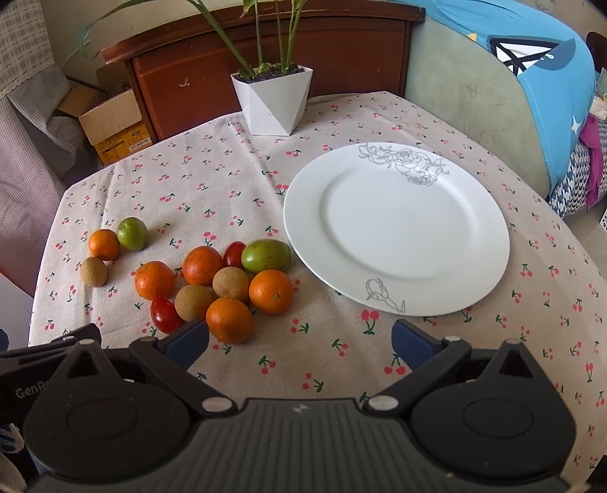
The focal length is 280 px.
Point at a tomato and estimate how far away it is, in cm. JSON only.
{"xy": [163, 312], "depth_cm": 17.8}
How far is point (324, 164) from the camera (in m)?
0.271
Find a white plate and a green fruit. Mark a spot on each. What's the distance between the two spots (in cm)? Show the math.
White plate: at (393, 225), depth ≈ 22.9 cm
Green fruit: at (262, 254), depth ≈ 19.5 cm
Difference across the image ≈ 10.8 cm
Depth difference = 22.9 − 19.5 = 3.4 cm
Distance = √(difference across the image² + depth difference²) = √(10.8² + 3.4²) = 11.3 cm
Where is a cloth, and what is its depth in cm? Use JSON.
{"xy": [213, 185], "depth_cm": 28.2}
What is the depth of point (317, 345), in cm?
17.7
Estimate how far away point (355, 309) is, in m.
0.189
